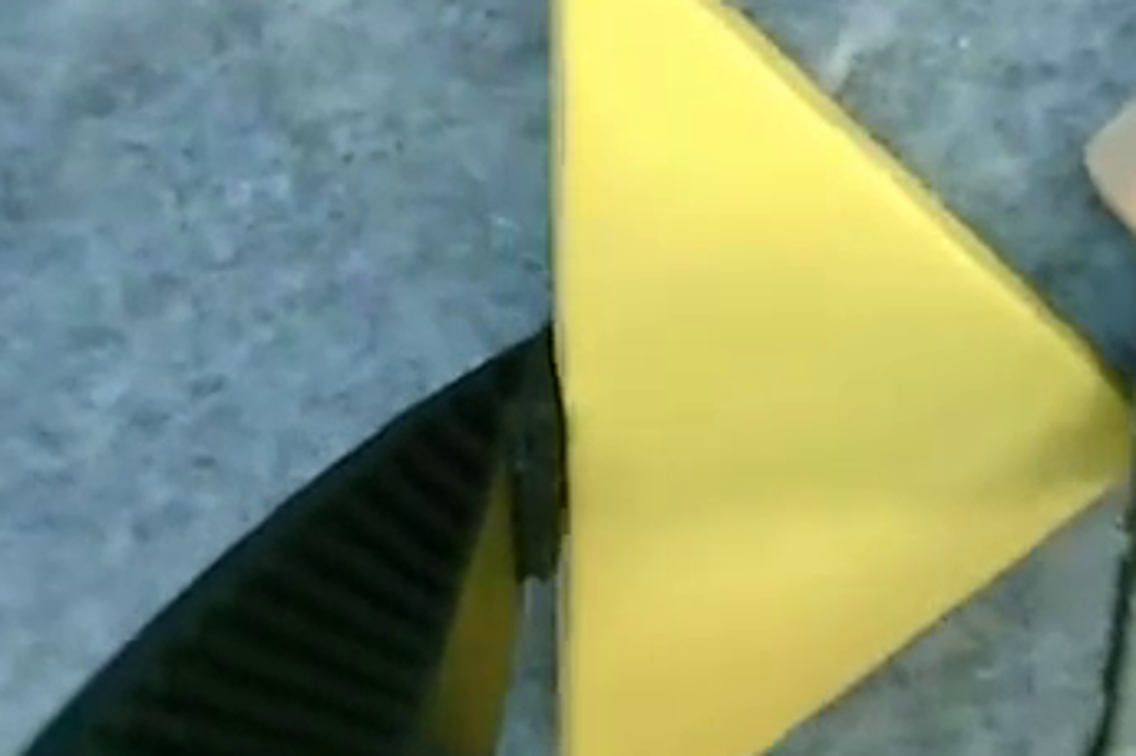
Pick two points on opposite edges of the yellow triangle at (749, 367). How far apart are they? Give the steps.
Actual size ≈ 4.1 cm
Endpoints: (560, 369), (1098, 364)
Size in pixels = √((1098 − 560)² + (369 − 364)²) = 538 px
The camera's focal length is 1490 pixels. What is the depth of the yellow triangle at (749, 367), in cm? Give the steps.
Depth = focal length × actual size ÷ size in pixels = 1490 × 4.1 ÷ 538 = 11.4 cm
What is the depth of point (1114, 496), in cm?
12.7
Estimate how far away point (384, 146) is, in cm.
10.8
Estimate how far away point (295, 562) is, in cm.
9.7
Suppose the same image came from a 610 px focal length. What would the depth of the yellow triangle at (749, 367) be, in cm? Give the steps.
Depth = focal length × actual size ÷ size in pixels = 610 × 4.1 ÷ 538 = 4.6 cm
